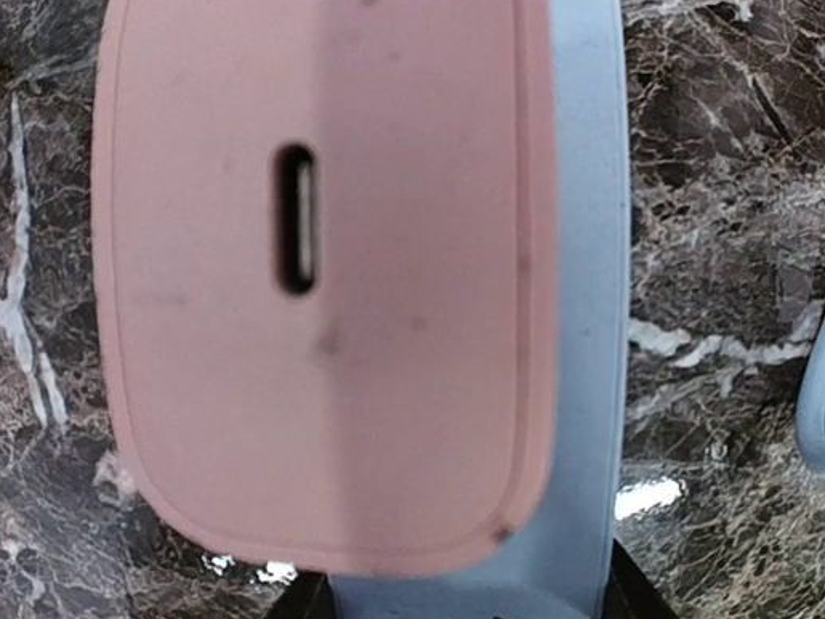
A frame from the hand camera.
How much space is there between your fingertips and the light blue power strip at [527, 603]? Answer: 0.017 metres
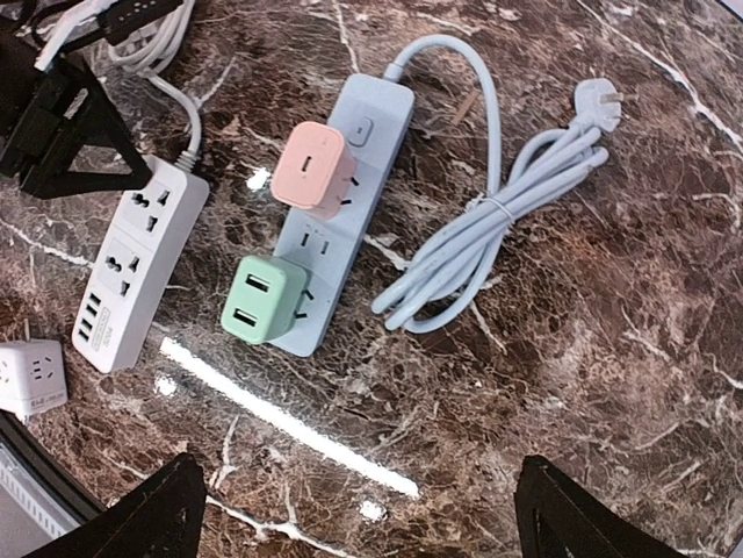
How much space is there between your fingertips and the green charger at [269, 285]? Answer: 0.112 metres
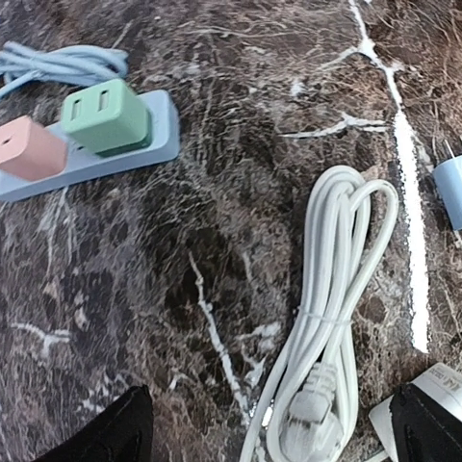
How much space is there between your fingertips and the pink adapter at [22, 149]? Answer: 0.189 metres
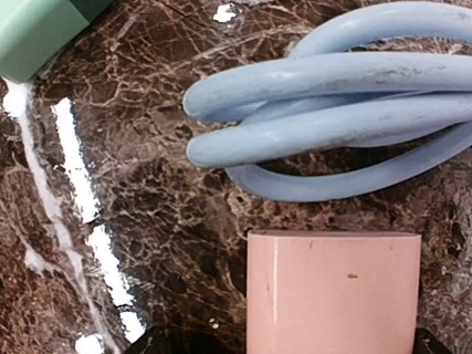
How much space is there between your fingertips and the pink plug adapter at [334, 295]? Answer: 0.028 metres
